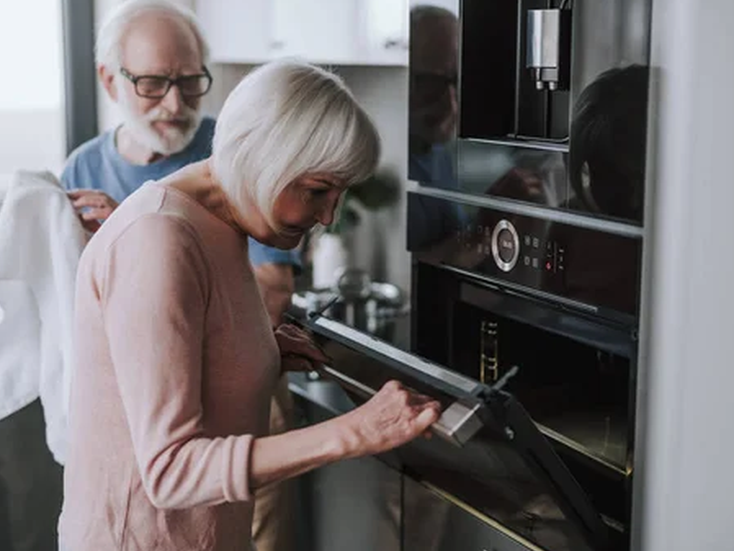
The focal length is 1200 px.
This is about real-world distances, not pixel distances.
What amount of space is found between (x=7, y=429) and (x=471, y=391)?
4.63ft

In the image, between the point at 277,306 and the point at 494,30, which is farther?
the point at 277,306

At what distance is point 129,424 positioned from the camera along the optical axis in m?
1.30

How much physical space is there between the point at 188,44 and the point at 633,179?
1.12 m

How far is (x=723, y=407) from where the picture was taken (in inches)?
54.4

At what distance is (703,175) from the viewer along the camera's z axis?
1.32 meters

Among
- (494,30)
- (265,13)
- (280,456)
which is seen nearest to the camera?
(280,456)

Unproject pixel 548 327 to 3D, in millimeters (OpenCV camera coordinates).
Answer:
(246, 71, 1623)

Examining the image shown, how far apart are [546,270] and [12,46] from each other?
1.84m

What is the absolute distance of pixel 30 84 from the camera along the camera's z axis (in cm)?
298

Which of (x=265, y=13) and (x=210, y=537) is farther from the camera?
(x=265, y=13)

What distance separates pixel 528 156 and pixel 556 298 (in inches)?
7.6

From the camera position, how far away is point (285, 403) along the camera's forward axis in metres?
2.24

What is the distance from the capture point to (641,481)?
4.72ft

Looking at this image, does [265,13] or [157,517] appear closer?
[157,517]

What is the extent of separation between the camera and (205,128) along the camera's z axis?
233 cm

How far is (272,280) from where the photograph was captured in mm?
2222

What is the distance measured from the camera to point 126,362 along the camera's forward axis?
1.27 metres

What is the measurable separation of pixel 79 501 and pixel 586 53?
2.71 feet

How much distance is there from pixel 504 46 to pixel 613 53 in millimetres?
345

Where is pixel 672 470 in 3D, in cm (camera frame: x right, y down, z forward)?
(36, 23, 139)

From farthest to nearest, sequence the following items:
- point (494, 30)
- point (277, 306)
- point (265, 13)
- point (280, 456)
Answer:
point (265, 13), point (277, 306), point (494, 30), point (280, 456)

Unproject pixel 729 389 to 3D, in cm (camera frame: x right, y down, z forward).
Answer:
(42, 13, 138)
